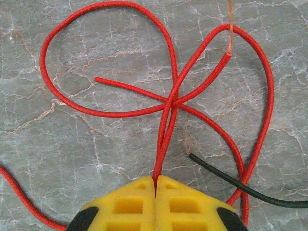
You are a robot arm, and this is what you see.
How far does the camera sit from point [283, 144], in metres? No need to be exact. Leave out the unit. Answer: 0.11
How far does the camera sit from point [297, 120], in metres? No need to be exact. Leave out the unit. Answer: 0.11
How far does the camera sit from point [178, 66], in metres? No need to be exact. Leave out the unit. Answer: 0.12
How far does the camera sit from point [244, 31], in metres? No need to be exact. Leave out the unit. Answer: 0.12
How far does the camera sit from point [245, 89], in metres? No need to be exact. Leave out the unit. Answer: 0.11
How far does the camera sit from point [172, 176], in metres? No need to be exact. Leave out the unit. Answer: 0.12
